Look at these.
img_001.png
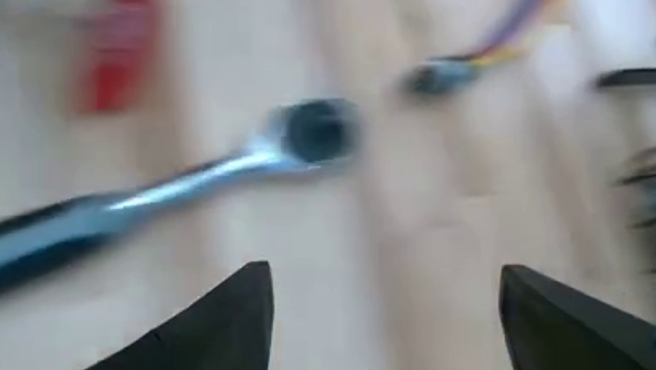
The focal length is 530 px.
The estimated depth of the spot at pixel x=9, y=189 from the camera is 8.4 inches.
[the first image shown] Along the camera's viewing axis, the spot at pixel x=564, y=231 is 12.2 inches out.
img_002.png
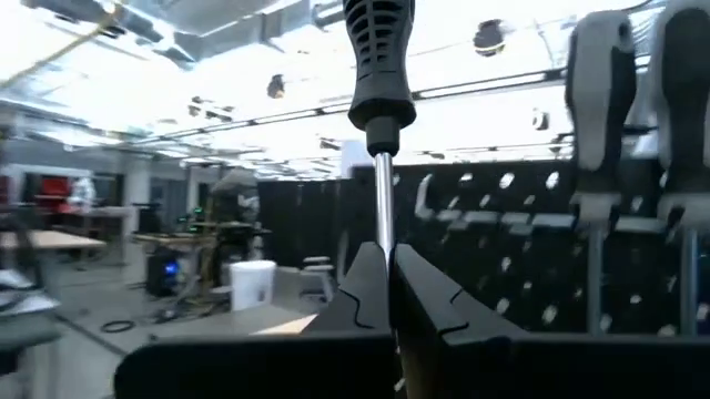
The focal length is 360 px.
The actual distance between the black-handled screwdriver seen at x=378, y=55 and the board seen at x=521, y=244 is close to 5.8 inches.
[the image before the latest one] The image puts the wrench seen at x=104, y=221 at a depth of 8.0 inches.
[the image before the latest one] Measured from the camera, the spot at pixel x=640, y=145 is 14.1 inches away.
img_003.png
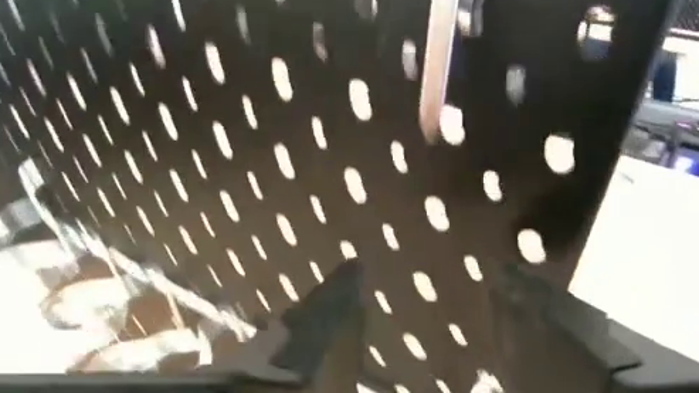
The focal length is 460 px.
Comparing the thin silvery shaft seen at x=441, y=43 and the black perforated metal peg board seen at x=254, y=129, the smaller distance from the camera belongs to the thin silvery shaft.
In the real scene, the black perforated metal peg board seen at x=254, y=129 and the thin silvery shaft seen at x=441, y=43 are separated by 2.5 inches, point to point.
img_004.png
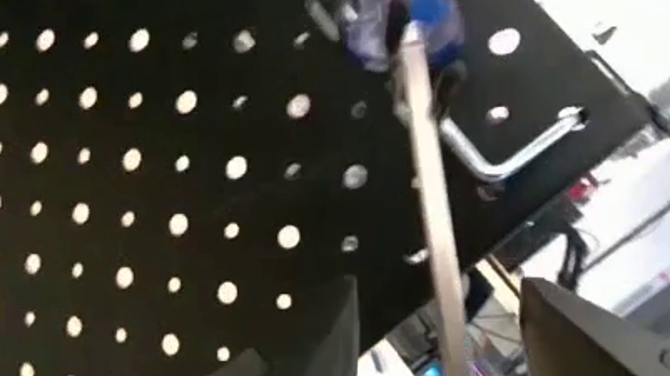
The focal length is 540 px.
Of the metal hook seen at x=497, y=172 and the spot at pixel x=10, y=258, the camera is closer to the metal hook seen at x=497, y=172.
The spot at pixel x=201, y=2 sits 7.0 inches from the camera.
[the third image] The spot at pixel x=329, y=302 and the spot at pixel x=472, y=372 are 3.0 inches apart.
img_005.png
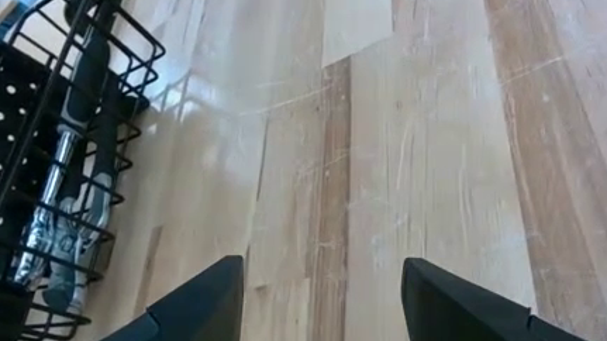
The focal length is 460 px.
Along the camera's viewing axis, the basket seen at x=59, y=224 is 11.9 inches out.
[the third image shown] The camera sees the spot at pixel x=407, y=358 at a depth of 5.9 inches.
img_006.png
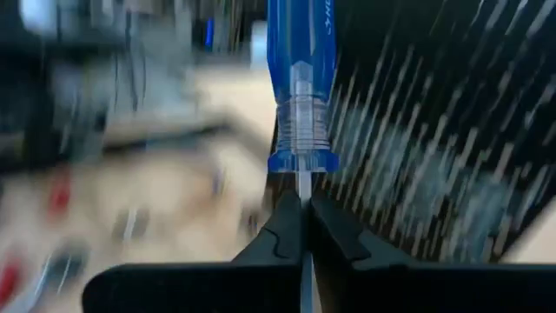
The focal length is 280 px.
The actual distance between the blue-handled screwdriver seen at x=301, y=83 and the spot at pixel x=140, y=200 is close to 18.1 inches.
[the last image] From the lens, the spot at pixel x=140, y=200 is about 18.7 inches away.
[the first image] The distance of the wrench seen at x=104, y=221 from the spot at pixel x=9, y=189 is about 1.8 inches.
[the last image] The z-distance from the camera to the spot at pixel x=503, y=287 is 1.3 inches.
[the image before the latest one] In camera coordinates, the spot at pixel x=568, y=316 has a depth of 5.3 inches.
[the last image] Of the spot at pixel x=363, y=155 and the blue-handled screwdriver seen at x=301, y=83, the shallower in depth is the blue-handled screwdriver seen at x=301, y=83.
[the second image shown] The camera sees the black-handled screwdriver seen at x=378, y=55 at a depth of 4.5 inches.
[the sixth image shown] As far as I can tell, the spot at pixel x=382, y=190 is 11.9 inches from the camera.
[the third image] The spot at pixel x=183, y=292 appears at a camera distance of 7.9 inches.
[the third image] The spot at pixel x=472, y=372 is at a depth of 5.3 inches.
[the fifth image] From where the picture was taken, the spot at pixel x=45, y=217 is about 12.0 inches away.
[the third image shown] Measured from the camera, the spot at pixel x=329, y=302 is 3.1 inches away.
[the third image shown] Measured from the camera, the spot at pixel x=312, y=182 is 5.2 inches away.
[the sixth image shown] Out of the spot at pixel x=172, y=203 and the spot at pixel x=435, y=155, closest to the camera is the spot at pixel x=435, y=155.
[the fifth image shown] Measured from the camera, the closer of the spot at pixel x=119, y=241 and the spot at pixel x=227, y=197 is the spot at pixel x=227, y=197.
